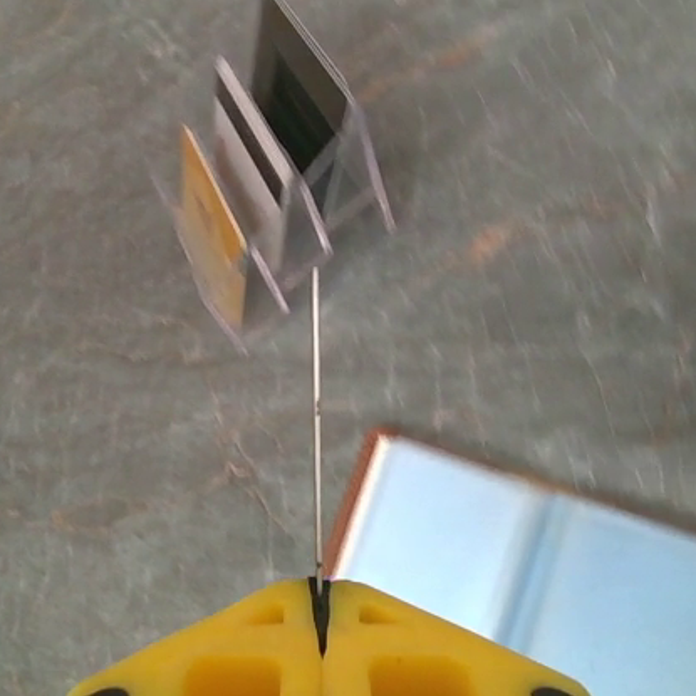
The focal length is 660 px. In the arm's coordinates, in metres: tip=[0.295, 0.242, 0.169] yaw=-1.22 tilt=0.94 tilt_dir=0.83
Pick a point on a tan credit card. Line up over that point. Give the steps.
Tan credit card: pixel (210, 232)
Going straight down, the gripper lands at: (571, 607)
Offset right in the picture ≈ -0.139 m
Offset up in the picture ≈ 0.169 m
Picture right, in the arm's axes = (cos(yaw), sin(yaw)) = (cos(-1.22), sin(-1.22)) = (0.344, -0.939)
Picture up, in the arm's axes = (-sin(yaw), cos(yaw)) = (0.939, 0.344)
Move = offset right * picture right + offset up * picture up = -0.139 * (0.344, -0.939) + 0.169 * (0.939, 0.344) = (0.111, 0.189) m
Goal = tip + move = (0.295, 0.242) + (0.111, 0.189) = (0.406, 0.431) m
Length of the move = sqrt(0.111^2 + 0.189^2) = 0.219 m
Lined up to begin with (within 0.02 m)? 0.219 >= 0.02, so no
